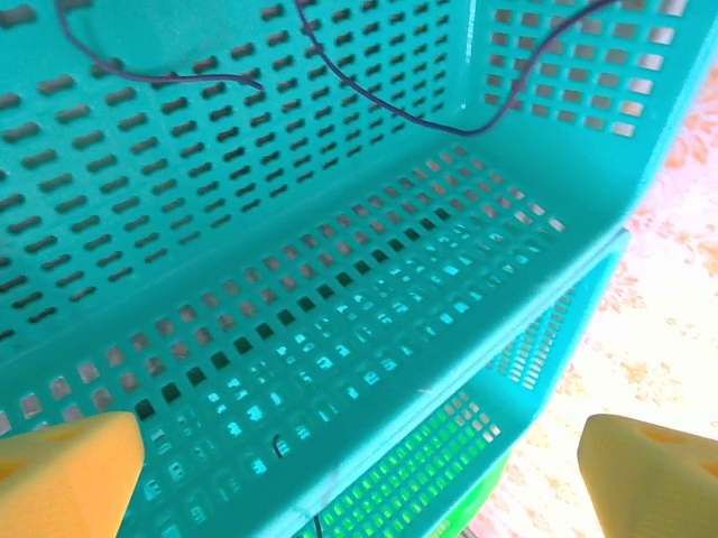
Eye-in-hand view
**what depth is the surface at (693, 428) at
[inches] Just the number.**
14.1

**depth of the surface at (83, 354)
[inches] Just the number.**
6.8

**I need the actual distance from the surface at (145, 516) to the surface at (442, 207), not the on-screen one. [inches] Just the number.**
7.1

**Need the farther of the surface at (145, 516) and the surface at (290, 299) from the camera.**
surface at (290, 299)

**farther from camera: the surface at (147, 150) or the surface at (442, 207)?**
surface at (442, 207)

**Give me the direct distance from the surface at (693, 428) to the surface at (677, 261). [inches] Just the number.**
6.3

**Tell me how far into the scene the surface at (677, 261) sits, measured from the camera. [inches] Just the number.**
11.7

